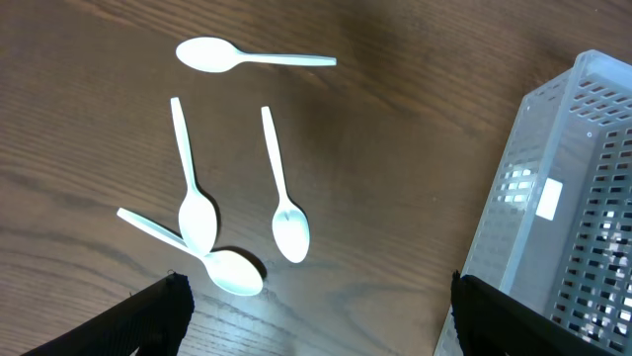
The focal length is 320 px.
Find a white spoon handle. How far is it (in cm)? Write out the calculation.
Location: (176, 109)
Endpoints: (174, 97), (192, 188)
Size in the image = sqrt((192 - 174)**2 + (188 - 97)**2) = 93 px
Physical size ~ 10.1 cm
Distance from the camera = focal length * physical size / size in the image = 320 * 10.1 / 93 = 34.8 cm
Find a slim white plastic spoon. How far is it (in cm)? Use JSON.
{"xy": [233, 273], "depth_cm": 32.8}
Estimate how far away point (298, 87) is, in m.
0.35
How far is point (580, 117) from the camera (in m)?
0.37
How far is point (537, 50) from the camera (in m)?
0.38
